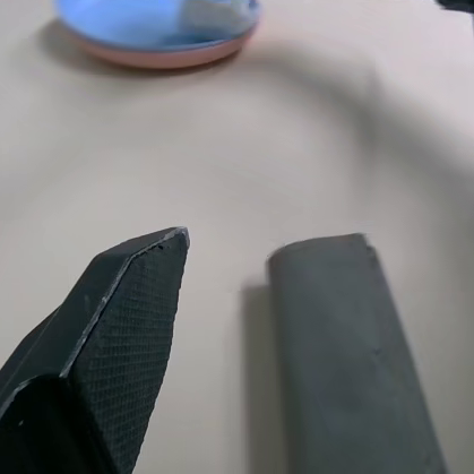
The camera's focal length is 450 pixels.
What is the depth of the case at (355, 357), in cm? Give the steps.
Physical size ≈ 5.8 cm
Edge pixels: (279, 366), (409, 352)
Size in pixels = √((409 - 279)² + (366 - 352)²) = 131 px
Distance from the camera = focal length · physical size / size in pixels = 450 · 5.8 / 131 = 19.9 cm
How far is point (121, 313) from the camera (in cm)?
6.9
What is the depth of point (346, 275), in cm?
22.4
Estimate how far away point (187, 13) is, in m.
0.459
